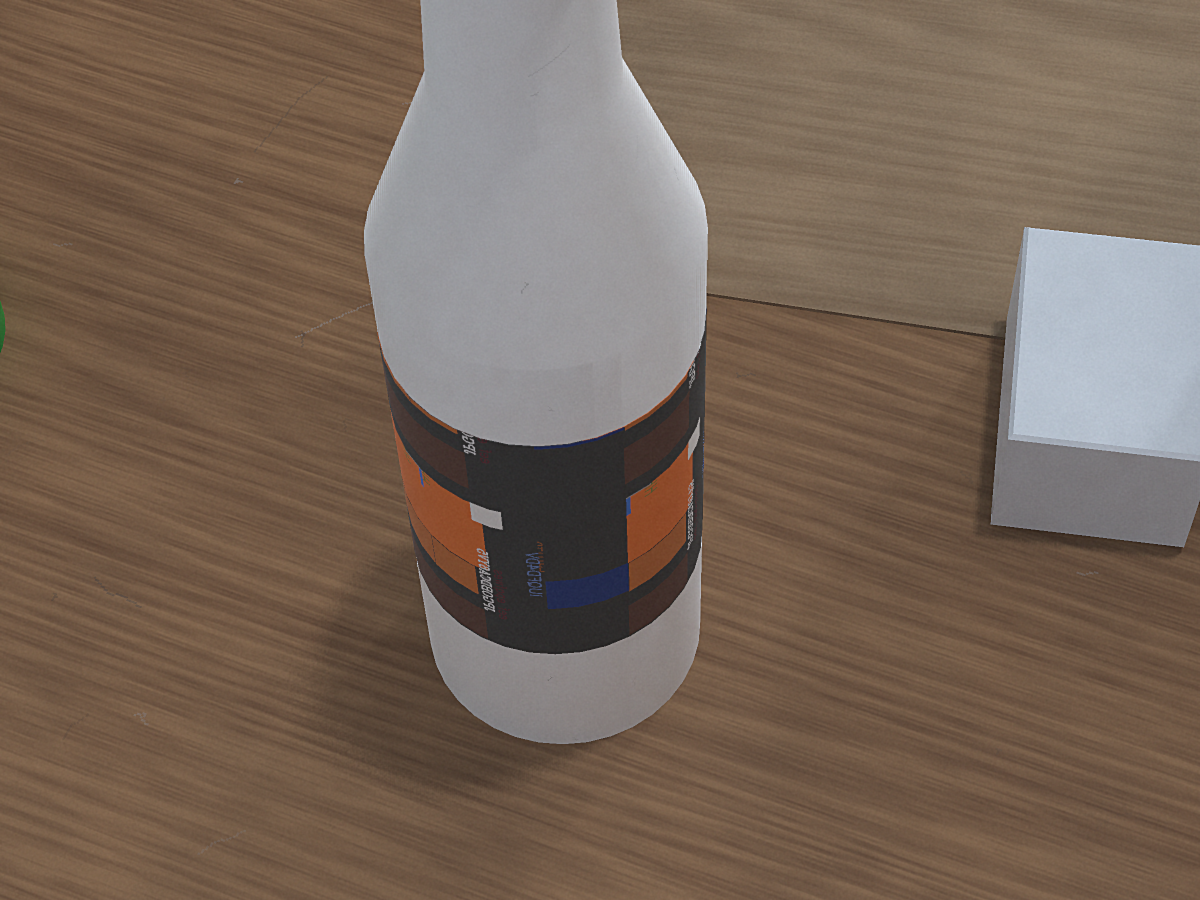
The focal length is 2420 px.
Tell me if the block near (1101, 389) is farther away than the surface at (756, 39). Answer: no
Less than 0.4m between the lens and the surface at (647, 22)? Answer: no
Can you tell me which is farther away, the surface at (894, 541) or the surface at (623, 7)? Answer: the surface at (623, 7)
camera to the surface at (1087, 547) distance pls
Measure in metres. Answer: about 0.543m
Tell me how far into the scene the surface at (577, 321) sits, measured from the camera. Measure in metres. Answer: about 0.400m
